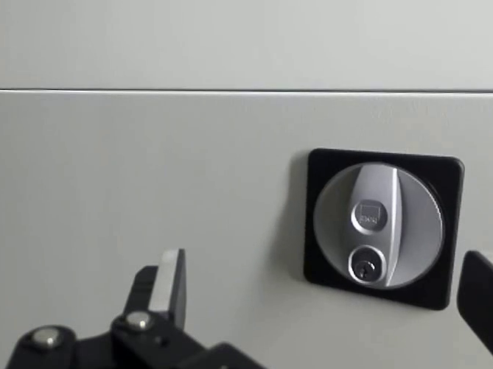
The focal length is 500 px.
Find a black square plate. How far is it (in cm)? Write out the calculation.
Location: (435, 292)
Opposite edges: (305, 223), (457, 234)
Size in pixels = sqrt((457 - 305)**2 + (234 - 223)**2) = 152 px
Actual size ~ 8.7 cm
Distance = focal length * actual size / size in pixels = 500 * 8.7 / 152 = 28.6 cm
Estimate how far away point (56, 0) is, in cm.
52.0
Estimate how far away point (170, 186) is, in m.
0.373
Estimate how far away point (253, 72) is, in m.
0.406
